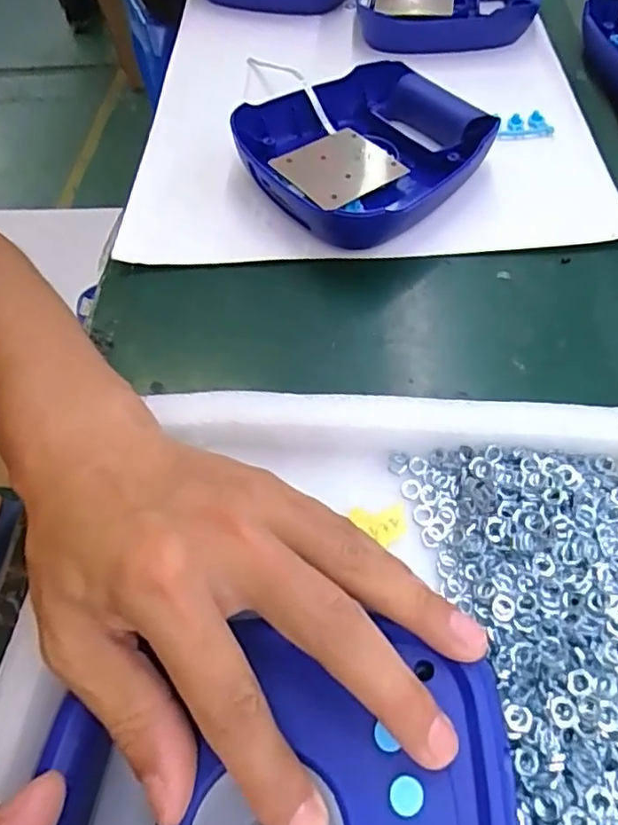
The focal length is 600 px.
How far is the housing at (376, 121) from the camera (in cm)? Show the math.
Edges: (265, 193), (497, 117)
True span ≈ 19.5 cm
Span in pixels = √((497 - 265)² + (193 - 117)²) = 244 px
Distance from the camera = focal length · true span / span in pixels = 600 · 19.5 / 244 = 48.0 cm
